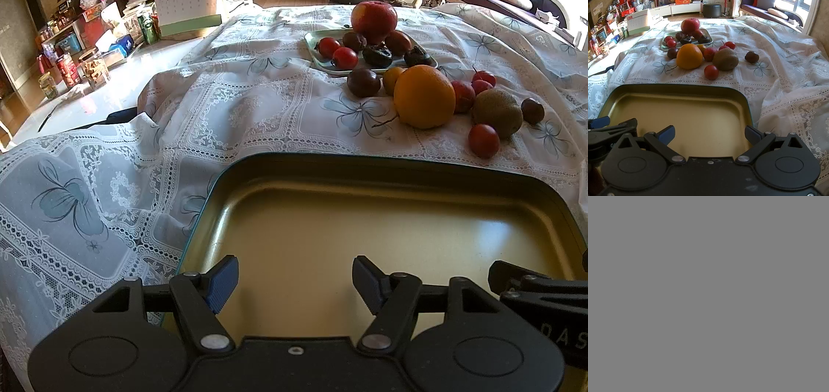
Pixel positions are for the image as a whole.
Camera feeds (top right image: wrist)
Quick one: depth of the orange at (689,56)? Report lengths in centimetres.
25.1 cm
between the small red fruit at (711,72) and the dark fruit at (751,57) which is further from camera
the dark fruit
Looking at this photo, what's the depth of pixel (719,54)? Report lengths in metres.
0.257 m
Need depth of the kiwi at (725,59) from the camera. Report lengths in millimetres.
249 mm
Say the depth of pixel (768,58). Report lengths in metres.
0.288 m
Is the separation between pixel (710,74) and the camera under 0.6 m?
yes
